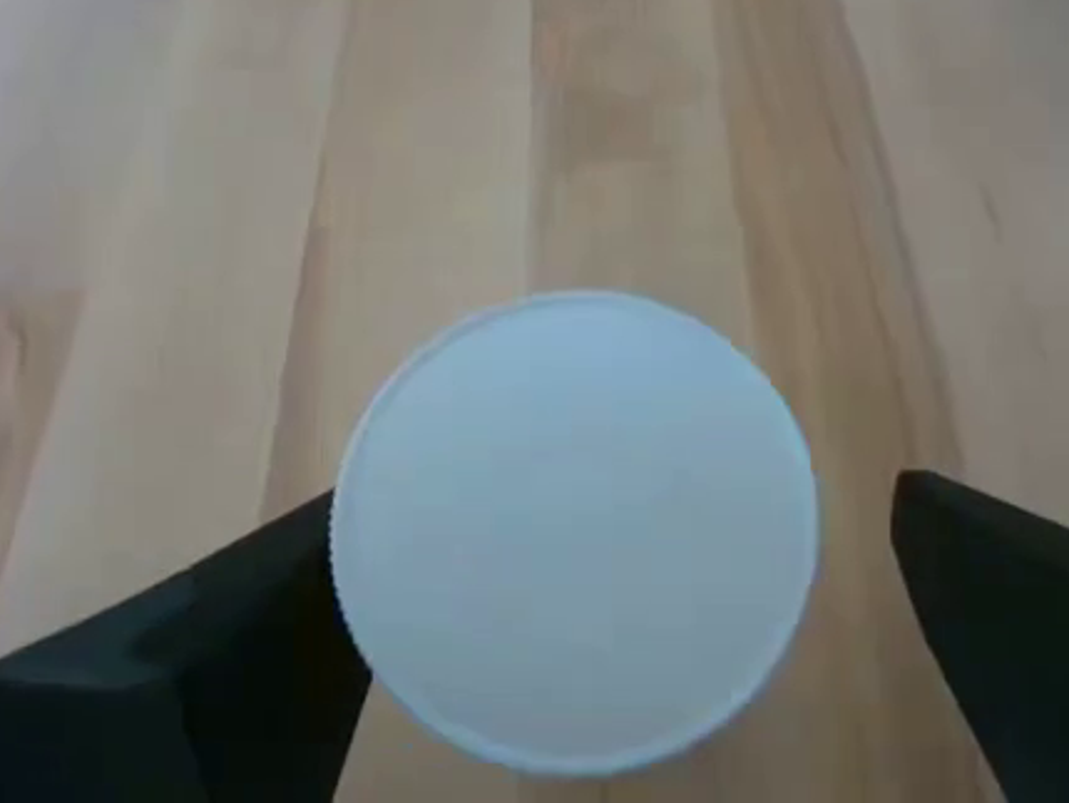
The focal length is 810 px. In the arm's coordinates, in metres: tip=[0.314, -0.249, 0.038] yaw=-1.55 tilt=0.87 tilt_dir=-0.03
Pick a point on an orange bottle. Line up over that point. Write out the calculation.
Orange bottle: pixel (573, 518)
Where the gripper would land: (653, 501)
Offset right in the image ≈ -0.012 m
Offset up in the image ≈ -0.014 m
Image right, in the arm's axes = (cos(yaw), sin(yaw)) = (cos(-1.55), sin(-1.55)) = (0.021, -1.000)
Image up, in the arm's axes = (-sin(yaw), cos(yaw)) = (1.000, 0.021)
Move = offset right * image right + offset up * image up = -0.012 * (0.021, -1.000) + (-0.014) * (1.000, 0.021) = (-0.014, 0.012) m
New position = tip + move = (0.314, -0.249) + (-0.014, 0.012) = (0.300, -0.237) m
Length of the move = sqrt((-0.014)^2 + 0.012^2) = 0.018 m
Lined up already (within 0.02 m)? 0.018 < 0.02, so yes
